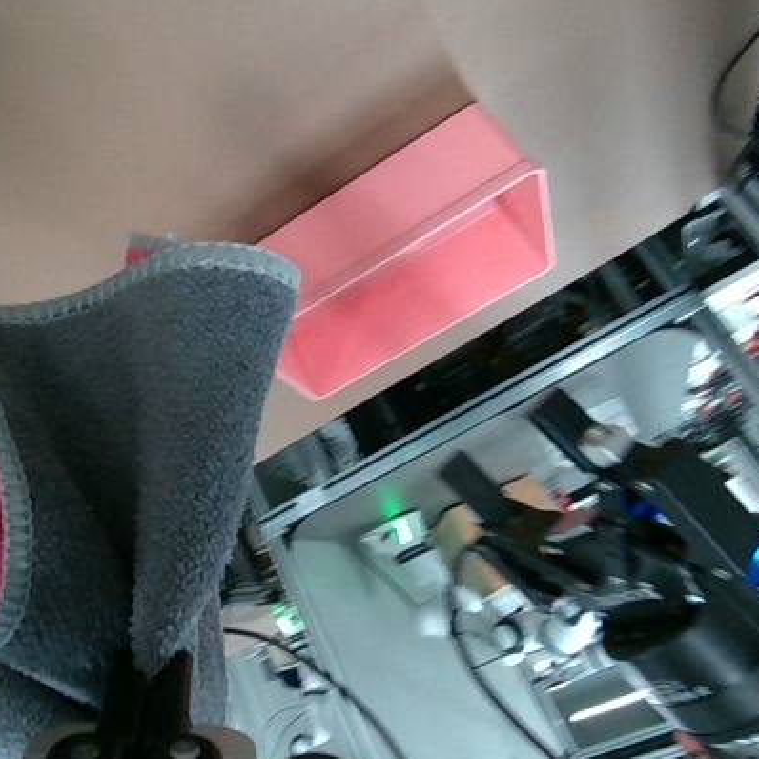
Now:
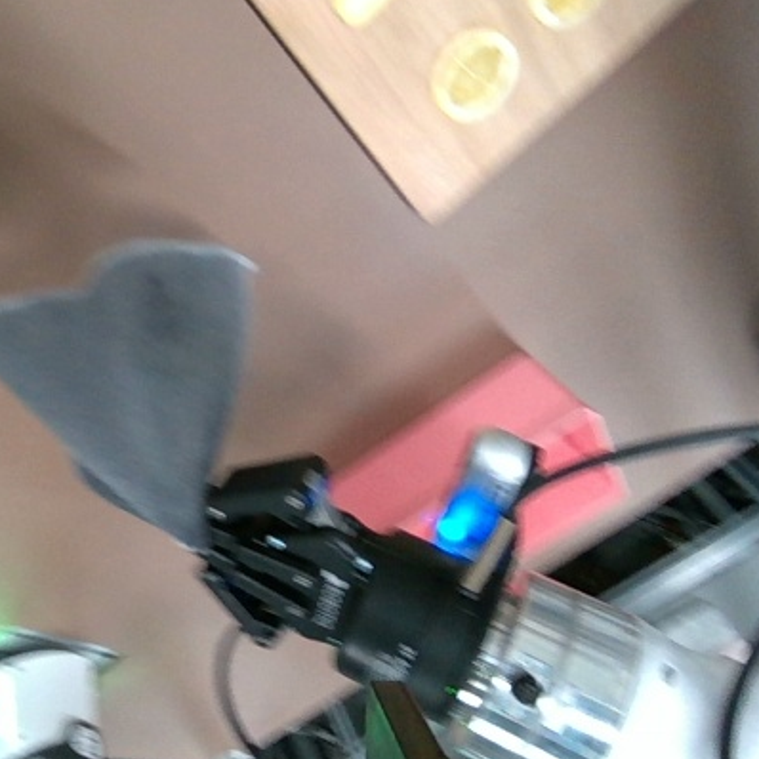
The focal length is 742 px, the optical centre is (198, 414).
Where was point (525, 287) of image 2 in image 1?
[489, 16]
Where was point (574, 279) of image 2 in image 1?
[544, 11]
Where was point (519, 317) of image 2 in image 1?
[476, 57]
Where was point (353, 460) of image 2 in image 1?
[280, 221]
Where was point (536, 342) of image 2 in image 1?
[490, 86]
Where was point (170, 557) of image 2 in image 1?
hidden
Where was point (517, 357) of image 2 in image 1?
[467, 107]
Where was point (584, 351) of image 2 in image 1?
[538, 106]
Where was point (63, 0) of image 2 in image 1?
out of view
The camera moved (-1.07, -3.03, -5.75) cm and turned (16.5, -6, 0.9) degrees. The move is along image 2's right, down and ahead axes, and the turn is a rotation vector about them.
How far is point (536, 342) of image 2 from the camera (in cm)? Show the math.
Same point in image 1: (490, 86)
Lens distortion: small
With the camera's turn undone = (490, 86) rotated by (-16.5, 6, -0.9) degrees = (552, 305)
Disparity in y = 305 - 342 = -37 px
Pixels from centre = 305 - 414 = -109 px
Depth = (focal length * move down - pixels from centre * move ahead) / disparity = (742 * (-3.03) - (-109) * (-5.75)) / (-37) = (-2248.26 - 626.75) / (-37) = -2875.01 / (-37) = 77.7 cm
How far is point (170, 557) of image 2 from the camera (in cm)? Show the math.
Same point in image 1: hidden, so can't triangulate
Estimated depth: about 86.1 cm
